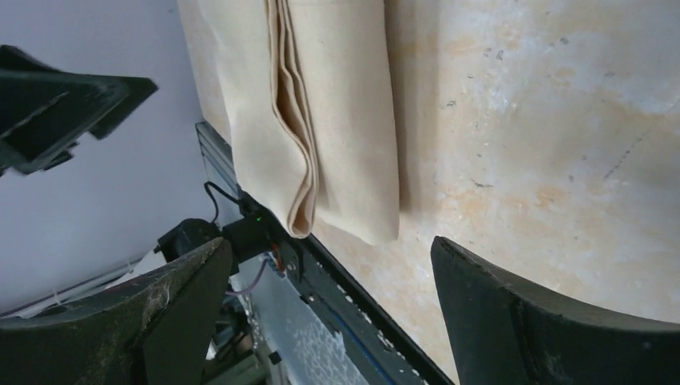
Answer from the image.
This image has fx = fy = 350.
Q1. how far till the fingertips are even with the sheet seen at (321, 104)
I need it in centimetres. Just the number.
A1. 9.6

